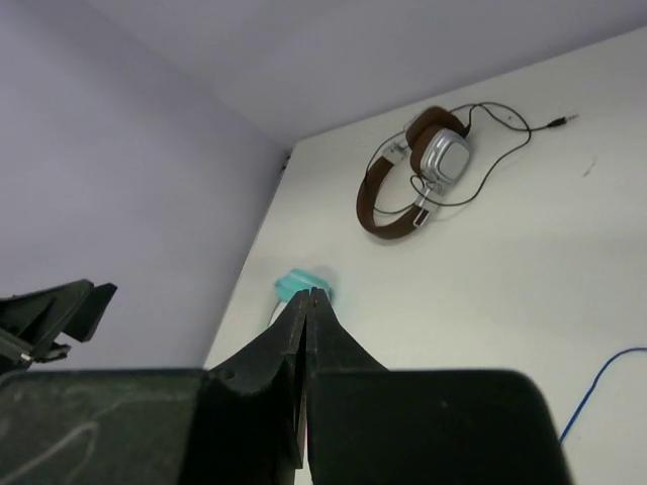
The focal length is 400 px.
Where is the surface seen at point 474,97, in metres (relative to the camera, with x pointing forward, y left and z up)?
(0.594, -0.223, 0.222)

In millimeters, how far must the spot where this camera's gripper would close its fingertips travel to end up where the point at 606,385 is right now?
315

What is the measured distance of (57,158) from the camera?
0.724 meters

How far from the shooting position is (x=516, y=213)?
1.509 feet

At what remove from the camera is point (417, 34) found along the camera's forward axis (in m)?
0.576

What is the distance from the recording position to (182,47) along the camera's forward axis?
79.8 centimetres

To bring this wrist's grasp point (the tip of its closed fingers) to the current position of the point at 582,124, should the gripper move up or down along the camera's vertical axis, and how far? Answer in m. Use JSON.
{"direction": "up", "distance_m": 0.156}

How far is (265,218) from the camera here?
2.986 feet

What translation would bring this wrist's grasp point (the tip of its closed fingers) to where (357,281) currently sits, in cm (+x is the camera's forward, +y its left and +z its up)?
(45.3, -5.3, -3.5)

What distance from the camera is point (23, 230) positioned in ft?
2.272

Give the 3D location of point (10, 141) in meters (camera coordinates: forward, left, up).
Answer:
(0.683, 0.545, 0.179)

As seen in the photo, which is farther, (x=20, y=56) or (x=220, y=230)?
(x=220, y=230)

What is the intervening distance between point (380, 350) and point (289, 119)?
1.935ft

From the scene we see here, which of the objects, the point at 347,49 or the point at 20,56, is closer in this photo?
the point at 347,49

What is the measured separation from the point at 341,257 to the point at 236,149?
1.481 feet

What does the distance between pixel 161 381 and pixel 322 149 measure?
2.800 ft

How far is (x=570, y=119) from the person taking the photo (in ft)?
1.515

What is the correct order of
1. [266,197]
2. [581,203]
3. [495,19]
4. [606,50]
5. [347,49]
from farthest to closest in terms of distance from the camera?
[266,197] → [347,49] → [495,19] → [606,50] → [581,203]

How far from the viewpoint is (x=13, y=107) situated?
2.252ft

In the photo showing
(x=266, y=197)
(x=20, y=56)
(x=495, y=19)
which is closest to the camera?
(x=495, y=19)

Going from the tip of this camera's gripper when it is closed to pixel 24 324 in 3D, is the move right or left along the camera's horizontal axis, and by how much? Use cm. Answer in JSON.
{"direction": "left", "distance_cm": 27.9}

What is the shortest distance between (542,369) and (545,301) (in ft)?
0.219

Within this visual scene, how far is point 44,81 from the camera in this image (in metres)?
0.714

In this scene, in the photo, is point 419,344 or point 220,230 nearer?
point 419,344

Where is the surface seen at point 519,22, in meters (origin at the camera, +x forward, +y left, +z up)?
(0.504, -0.247, 0.285)

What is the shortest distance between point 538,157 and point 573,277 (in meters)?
0.162

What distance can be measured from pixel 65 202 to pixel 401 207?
2.003ft
